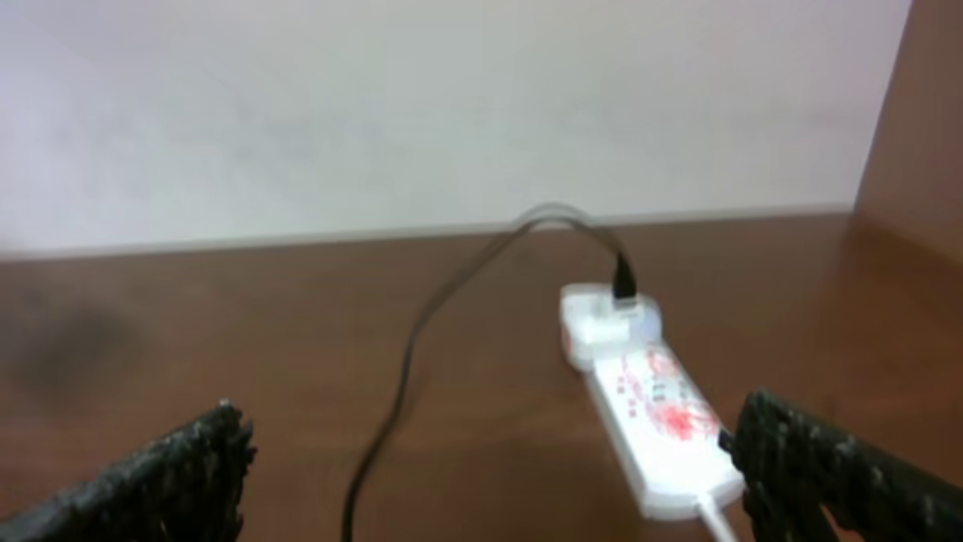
**Along the approach axis only, how far from the fingertips to the socket at (x=659, y=417)?
Options: 17.1 centimetres | 32.2 centimetres**
17.1 centimetres

**How far do the fingertips need to slide left or right to match up with the socket at (x=659, y=417)?
Options: 11.5 centimetres right | 11.5 centimetres left**
11.5 centimetres right

